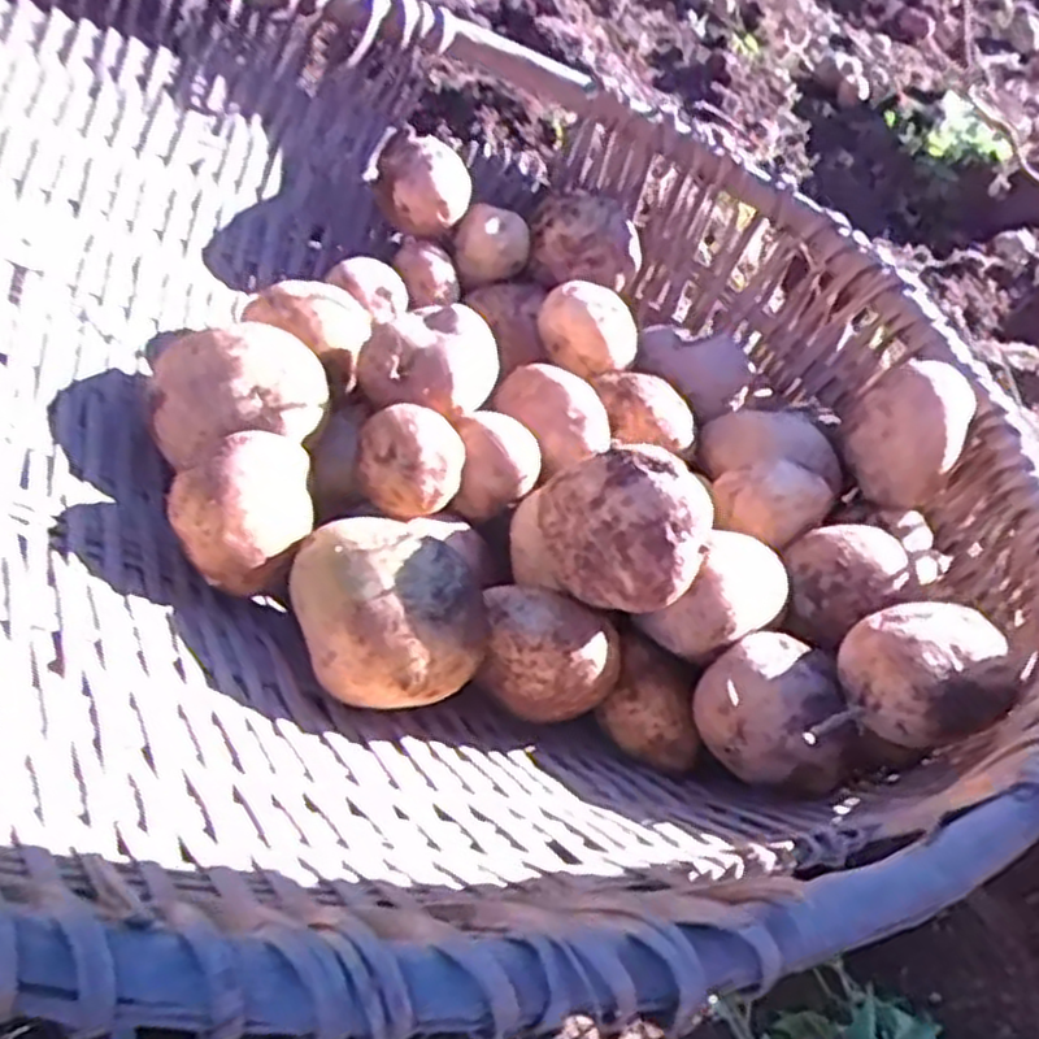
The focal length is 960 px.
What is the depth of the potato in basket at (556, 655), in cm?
37.6
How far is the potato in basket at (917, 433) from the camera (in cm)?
47.2
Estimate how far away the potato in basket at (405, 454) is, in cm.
39.1
